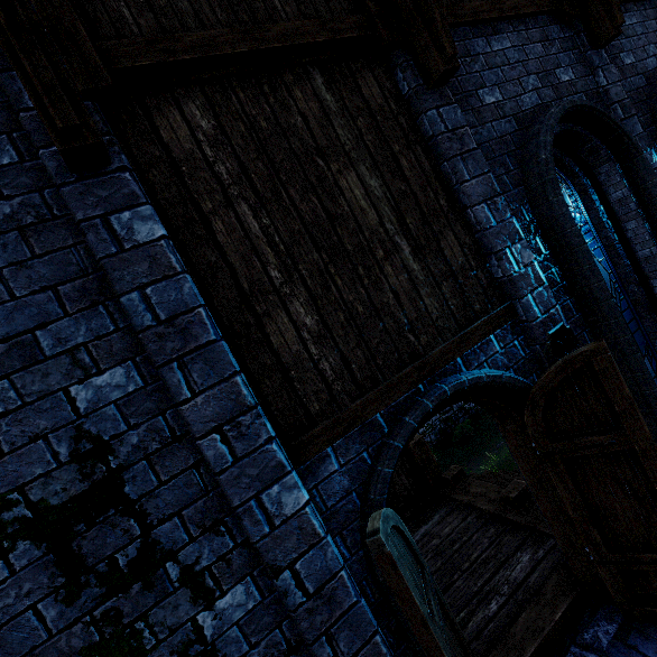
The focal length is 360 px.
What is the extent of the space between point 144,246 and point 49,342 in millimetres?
759

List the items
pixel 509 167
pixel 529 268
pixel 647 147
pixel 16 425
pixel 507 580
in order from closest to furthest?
pixel 16 425 → pixel 529 268 → pixel 509 167 → pixel 507 580 → pixel 647 147

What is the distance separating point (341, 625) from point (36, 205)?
3.17 m

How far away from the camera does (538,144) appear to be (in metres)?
3.65

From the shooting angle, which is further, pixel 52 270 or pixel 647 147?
pixel 647 147

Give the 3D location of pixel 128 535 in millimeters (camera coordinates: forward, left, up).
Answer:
(1994, 1122, -1165)

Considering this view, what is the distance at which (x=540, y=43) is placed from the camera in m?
4.32

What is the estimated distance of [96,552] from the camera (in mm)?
1930

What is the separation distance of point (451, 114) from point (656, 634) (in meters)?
5.07

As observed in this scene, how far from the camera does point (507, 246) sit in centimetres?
341

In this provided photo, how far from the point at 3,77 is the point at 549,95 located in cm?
504

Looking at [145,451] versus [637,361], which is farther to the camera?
[637,361]

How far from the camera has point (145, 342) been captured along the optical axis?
2153mm

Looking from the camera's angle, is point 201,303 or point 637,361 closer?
point 201,303

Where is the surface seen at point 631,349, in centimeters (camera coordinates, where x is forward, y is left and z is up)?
(350, -299, -21)

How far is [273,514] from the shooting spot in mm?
2220

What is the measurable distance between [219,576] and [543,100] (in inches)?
217

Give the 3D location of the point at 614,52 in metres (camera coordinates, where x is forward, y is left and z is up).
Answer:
(4.92, -3.87, 3.72)

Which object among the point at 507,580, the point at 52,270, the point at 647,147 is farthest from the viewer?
the point at 647,147

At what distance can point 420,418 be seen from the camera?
2768 mm

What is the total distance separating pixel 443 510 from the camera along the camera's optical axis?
616cm

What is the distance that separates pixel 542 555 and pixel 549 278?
3468mm

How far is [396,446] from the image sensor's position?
2.65 meters
